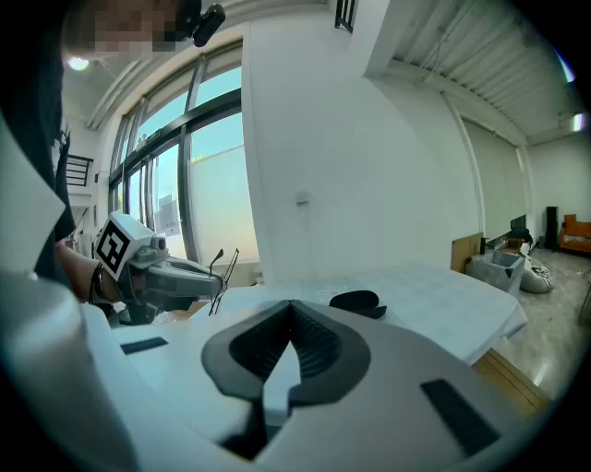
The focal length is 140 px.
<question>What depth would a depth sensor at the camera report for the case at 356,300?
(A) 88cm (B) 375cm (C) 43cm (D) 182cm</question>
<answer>(C) 43cm</answer>
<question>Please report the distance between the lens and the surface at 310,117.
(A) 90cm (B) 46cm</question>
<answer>(A) 90cm</answer>
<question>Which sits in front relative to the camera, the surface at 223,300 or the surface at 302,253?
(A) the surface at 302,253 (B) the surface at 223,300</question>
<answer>(B) the surface at 223,300</answer>
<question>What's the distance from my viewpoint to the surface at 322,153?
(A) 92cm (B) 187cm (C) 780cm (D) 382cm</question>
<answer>(A) 92cm</answer>
